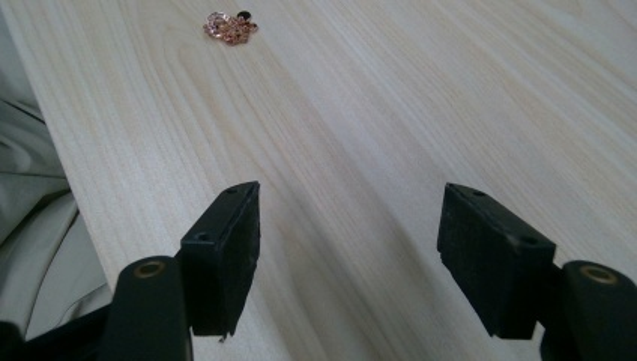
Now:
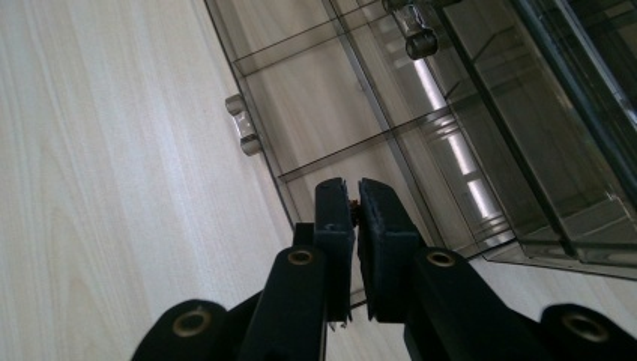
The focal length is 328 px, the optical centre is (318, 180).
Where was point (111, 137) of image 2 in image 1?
out of view
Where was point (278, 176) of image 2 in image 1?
out of view
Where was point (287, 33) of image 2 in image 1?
out of view
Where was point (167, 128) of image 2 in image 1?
out of view
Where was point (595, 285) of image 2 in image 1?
out of view
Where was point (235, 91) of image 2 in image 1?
out of view
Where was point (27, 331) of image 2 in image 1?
[95, 33]
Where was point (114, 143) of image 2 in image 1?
out of view
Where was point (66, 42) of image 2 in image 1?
out of view
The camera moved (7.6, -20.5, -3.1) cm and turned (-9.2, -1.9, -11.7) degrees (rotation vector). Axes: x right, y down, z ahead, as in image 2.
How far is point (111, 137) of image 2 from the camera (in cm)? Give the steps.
In image 1: out of view, so can't triangulate
Depth by eye ≈ 20.0 cm
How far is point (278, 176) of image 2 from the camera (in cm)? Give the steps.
In image 1: out of view, so can't triangulate
Depth by eye ≈ 19.1 cm
